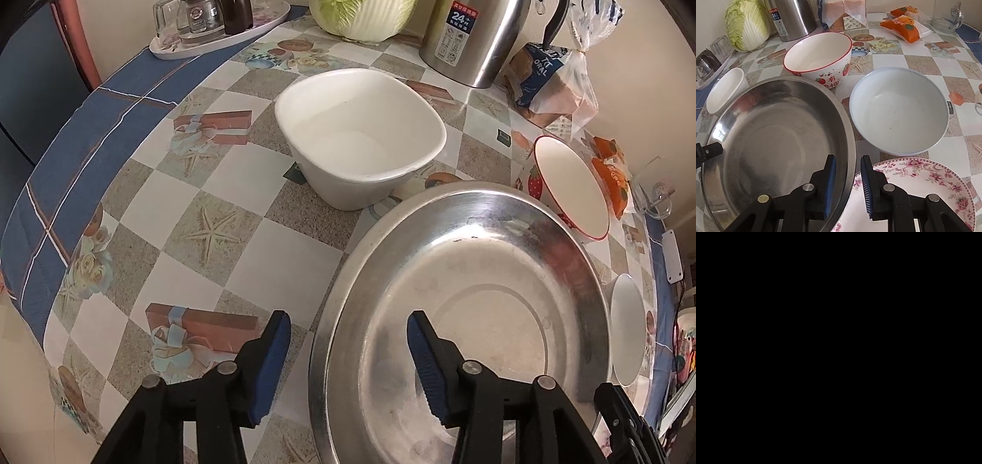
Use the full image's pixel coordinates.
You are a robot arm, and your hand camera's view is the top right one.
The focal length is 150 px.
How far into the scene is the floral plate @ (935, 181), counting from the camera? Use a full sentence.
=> The camera sees the floral plate @ (935, 181) at a depth of 13.2 cm.
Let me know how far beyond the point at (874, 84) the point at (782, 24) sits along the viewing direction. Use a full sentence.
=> From the viewpoint, the point at (782, 24) is farther than the point at (874, 84) by approximately 15.8 cm.
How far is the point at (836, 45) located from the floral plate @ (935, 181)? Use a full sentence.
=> As the crow flies, the point at (836, 45) to the floral plate @ (935, 181) is 26.2 cm.
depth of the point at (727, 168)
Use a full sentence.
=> Seen from the camera, the point at (727, 168) lies at a depth of 17.2 cm.
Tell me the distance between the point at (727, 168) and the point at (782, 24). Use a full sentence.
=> Taking depth into account, the point at (727, 168) and the point at (782, 24) are 37.6 cm apart.
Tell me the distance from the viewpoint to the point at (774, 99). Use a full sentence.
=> The camera sees the point at (774, 99) at a depth of 21.1 cm.
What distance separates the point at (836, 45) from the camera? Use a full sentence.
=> Along the camera's viewing axis, the point at (836, 45) is 24.8 cm out.
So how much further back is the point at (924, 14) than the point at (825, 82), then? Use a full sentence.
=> The distance from the camera to the point at (924, 14) minus the distance to the point at (825, 82) comes out to 9.8 cm.
